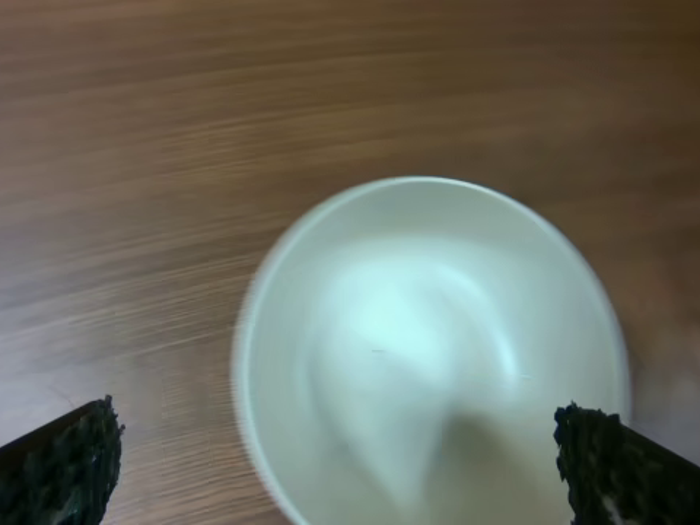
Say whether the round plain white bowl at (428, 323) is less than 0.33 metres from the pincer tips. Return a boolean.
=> true
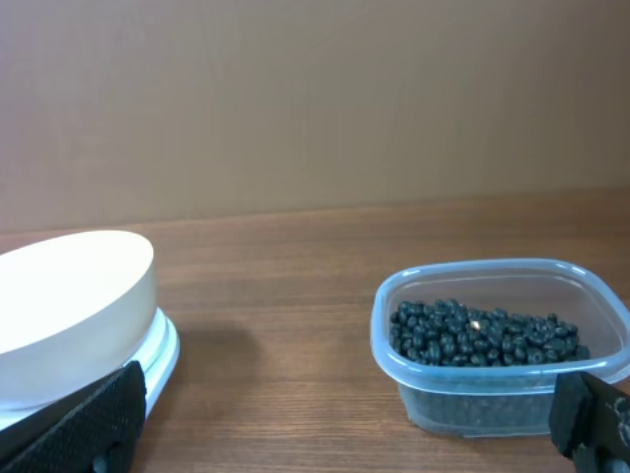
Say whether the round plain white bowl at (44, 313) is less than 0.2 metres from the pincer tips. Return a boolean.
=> false
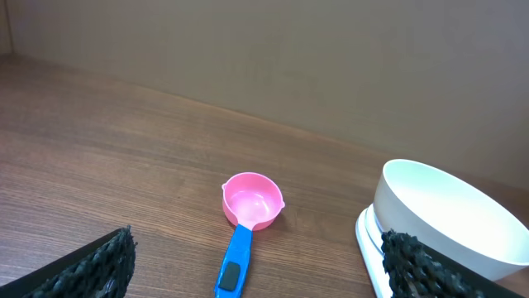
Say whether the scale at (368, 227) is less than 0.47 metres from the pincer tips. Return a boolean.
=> true
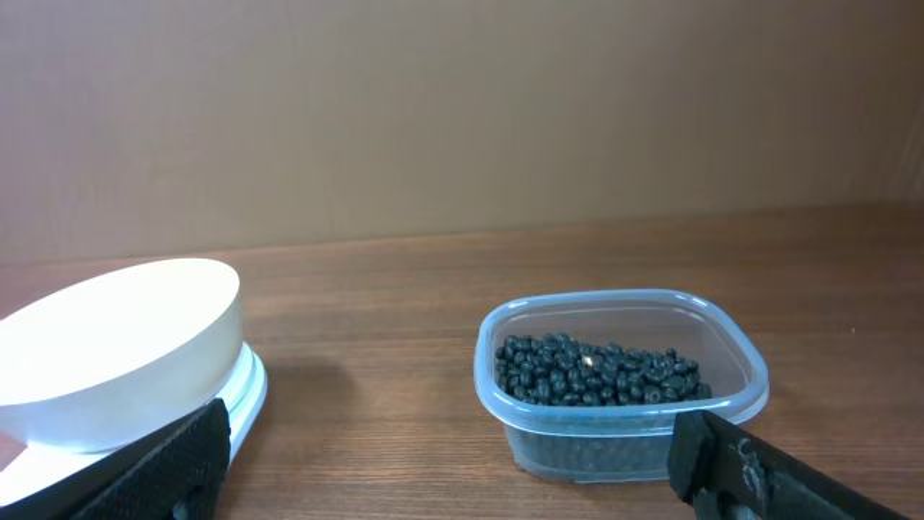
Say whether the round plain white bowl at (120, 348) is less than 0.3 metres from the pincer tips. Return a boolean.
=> false
